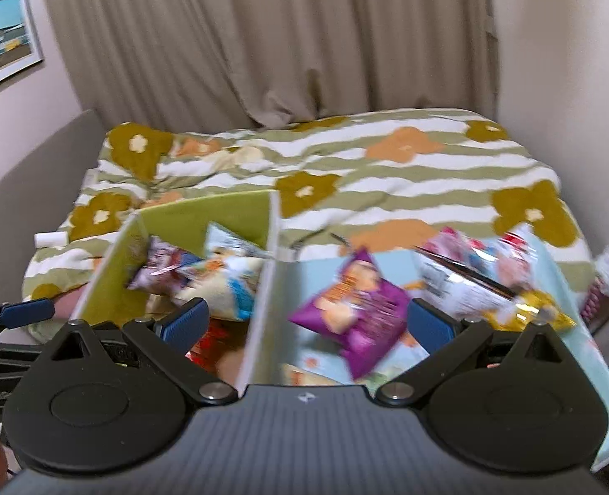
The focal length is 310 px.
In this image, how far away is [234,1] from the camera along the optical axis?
964 mm

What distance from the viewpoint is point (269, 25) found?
1.050m

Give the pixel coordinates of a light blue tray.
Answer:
[582,346]

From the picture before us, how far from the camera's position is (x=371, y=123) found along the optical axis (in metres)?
1.134

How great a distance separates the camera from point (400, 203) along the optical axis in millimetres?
829

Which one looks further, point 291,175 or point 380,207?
point 291,175

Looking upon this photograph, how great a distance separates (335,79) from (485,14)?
31.45 inches

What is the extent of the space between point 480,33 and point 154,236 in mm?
1493

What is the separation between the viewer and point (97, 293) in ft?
1.137

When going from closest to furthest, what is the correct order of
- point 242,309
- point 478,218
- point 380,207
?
point 242,309, point 478,218, point 380,207

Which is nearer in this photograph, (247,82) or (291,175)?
(291,175)

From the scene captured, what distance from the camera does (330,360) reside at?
1.189ft

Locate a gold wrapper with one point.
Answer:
(529, 310)

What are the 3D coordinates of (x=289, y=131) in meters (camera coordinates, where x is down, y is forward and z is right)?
(-0.470, 1.201, -0.060)

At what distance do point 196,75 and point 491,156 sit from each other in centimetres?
131.9

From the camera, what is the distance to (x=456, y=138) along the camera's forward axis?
99.1cm

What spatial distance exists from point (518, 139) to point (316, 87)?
3.101 ft

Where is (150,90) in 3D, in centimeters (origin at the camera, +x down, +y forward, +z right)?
(-78.9, 128.6, -78.9)

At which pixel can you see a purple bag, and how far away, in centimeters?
(354, 312), 32.4 centimeters

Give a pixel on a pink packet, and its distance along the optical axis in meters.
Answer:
(454, 243), 0.385 meters

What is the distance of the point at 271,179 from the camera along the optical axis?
1028mm
